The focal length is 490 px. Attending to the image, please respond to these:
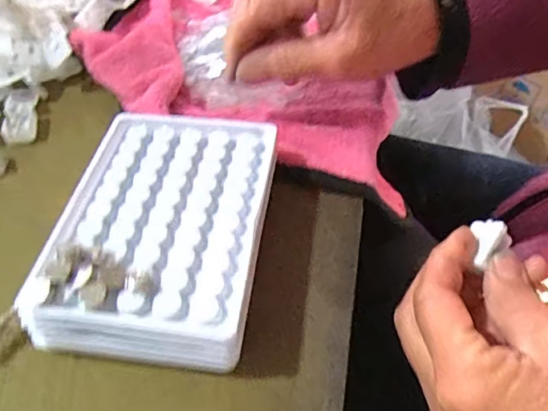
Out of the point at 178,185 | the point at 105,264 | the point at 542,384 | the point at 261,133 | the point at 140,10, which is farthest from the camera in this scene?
the point at 140,10

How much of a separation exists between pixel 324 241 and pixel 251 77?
108 millimetres

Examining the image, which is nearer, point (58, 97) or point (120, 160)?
point (120, 160)

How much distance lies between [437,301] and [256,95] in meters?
0.187

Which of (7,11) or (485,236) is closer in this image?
(485,236)

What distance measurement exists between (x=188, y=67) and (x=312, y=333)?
22.4 centimetres

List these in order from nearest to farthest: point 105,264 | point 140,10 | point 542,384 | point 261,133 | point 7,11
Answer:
point 542,384 → point 105,264 → point 261,133 → point 7,11 → point 140,10

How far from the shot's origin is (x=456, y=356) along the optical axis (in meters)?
0.202

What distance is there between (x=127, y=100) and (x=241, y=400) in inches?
8.04

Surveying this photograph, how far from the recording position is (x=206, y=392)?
0.211 metres

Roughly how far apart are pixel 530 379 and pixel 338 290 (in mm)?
90

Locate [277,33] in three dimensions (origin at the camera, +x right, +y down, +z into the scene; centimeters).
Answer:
(0.2, -9.8, 27.9)

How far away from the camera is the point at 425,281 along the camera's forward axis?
9.24 inches

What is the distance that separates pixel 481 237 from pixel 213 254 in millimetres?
140

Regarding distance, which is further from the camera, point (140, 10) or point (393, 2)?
point (140, 10)

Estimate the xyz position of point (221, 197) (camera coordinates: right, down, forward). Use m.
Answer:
(-0.027, -0.004, 0.251)

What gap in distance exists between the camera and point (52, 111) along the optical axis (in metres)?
0.339

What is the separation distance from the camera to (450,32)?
286 millimetres

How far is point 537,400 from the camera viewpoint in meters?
0.185

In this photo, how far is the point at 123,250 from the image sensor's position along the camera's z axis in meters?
0.224

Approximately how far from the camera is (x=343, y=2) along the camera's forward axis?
0.862 feet

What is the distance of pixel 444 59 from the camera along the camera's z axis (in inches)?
11.76

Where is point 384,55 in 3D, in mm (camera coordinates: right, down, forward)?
(63, -85, 281)
